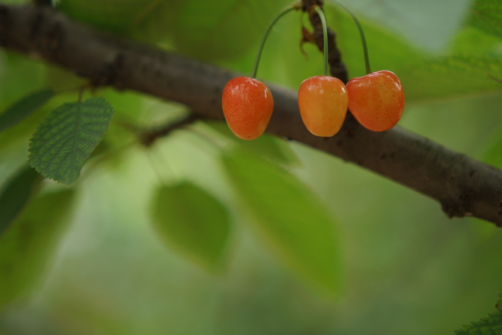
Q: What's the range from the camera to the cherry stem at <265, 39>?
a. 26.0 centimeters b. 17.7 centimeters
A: b.
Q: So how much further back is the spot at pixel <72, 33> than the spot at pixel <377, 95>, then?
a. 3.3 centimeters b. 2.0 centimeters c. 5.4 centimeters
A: c.
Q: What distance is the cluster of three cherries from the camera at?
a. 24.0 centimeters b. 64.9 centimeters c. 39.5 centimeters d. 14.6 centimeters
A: d.
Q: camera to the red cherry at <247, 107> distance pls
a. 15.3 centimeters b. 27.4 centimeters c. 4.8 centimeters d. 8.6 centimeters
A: a.
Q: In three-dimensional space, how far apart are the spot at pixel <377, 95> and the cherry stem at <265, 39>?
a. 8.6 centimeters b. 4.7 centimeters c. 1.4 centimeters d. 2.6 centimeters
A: b.
